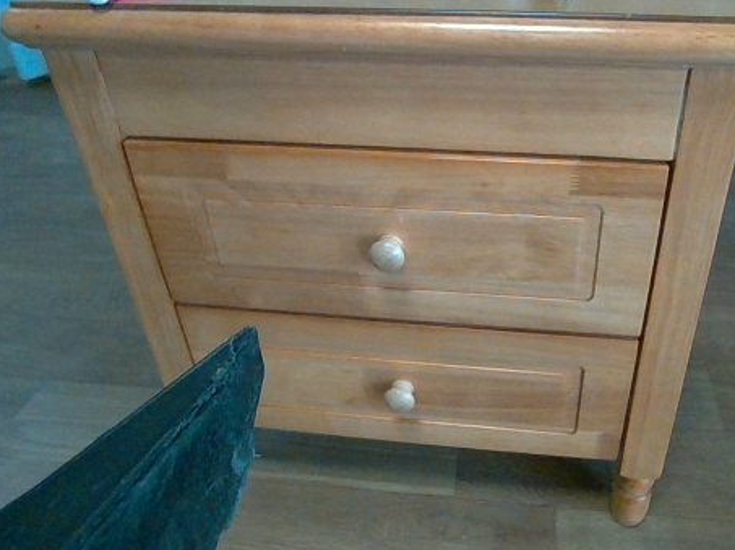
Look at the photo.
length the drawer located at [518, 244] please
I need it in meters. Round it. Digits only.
0.37
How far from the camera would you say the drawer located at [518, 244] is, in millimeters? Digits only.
451
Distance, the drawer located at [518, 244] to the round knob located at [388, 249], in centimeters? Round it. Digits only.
9
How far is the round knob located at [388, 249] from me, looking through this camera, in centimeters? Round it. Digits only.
45
